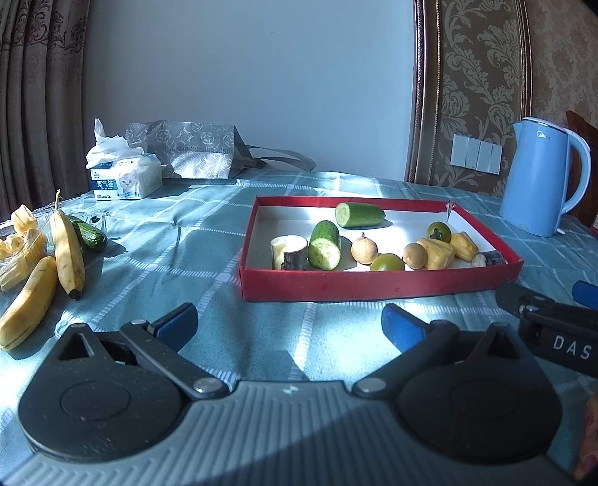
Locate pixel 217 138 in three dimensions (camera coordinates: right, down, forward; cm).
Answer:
(-15.2, -20.7, 54.3)

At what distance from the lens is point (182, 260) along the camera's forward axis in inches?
11.40

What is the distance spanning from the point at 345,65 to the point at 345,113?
14.2 centimetres

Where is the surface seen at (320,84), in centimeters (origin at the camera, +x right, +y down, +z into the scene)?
(8.5, -43.5, 70.6)

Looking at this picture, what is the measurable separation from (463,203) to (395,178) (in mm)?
247

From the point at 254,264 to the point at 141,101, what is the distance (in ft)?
2.99

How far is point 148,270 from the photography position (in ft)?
0.89

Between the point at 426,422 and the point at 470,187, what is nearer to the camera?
the point at 426,422

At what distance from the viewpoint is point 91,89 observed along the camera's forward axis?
32.22 inches

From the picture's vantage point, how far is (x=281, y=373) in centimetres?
16.9

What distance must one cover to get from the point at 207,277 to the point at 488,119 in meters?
0.82

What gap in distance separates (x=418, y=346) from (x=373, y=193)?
494 mm

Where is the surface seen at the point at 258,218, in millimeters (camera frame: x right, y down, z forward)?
(-44, -27, 380)

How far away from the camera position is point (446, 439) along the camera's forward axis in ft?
0.12

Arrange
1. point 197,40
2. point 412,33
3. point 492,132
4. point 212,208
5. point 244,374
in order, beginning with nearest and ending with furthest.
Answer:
1. point 244,374
2. point 212,208
3. point 412,33
4. point 492,132
5. point 197,40

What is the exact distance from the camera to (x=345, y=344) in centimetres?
19.7

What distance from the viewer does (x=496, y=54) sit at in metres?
0.50

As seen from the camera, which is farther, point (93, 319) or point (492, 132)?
point (492, 132)

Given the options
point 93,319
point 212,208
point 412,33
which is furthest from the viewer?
point 412,33

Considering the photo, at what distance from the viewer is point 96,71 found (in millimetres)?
784

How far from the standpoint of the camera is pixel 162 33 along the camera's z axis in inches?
27.87

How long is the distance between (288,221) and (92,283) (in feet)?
0.86

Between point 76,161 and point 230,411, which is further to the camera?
point 76,161
